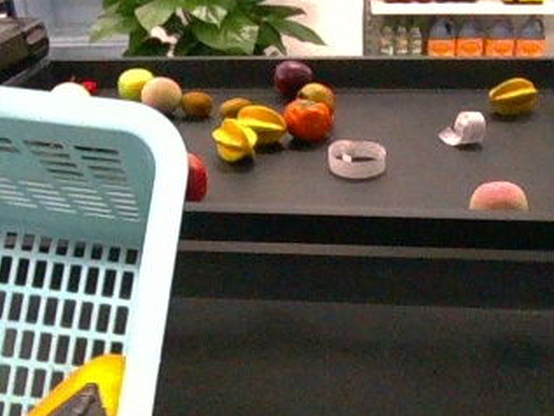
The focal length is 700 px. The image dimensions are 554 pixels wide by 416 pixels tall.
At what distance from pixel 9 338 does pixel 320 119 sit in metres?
0.836

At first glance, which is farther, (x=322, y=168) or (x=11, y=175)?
(x=322, y=168)

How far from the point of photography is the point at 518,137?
4.145 ft

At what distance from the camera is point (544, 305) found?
2.614 ft

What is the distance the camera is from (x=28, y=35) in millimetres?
1562

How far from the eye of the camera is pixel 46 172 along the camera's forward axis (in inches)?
16.43

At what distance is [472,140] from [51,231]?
2.917 ft

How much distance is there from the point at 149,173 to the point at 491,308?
551mm

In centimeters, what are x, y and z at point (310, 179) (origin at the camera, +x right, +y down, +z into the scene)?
(5.5, -4.6, 114.1)

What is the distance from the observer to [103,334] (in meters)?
0.527

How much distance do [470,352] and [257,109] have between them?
0.677 meters

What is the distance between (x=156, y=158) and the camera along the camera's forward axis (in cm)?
35.4

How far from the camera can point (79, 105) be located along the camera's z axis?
1.156 ft

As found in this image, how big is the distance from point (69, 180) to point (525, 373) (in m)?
0.519

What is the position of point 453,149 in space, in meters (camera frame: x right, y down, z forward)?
(0.313, -0.103, 1.226)

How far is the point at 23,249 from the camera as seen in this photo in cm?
54.8

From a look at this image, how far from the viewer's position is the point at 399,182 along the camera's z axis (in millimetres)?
1117

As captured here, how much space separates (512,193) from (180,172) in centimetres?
73.5

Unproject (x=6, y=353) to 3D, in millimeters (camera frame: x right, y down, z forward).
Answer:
(-206, 112, 532)
